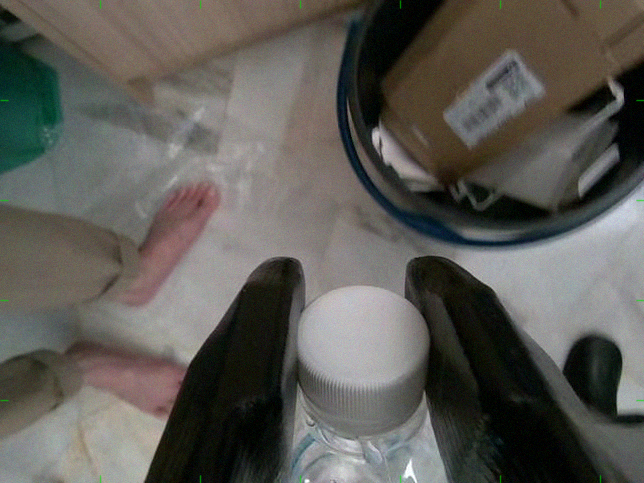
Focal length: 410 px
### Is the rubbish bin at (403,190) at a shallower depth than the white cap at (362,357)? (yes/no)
no

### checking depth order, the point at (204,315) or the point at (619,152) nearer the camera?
the point at (619,152)

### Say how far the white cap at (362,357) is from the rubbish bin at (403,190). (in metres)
~0.328 m

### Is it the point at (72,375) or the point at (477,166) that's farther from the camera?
the point at (72,375)

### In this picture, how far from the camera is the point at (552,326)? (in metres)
~0.586 m

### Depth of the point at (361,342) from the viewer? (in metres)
~0.079 m

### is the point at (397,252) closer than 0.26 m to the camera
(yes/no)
no

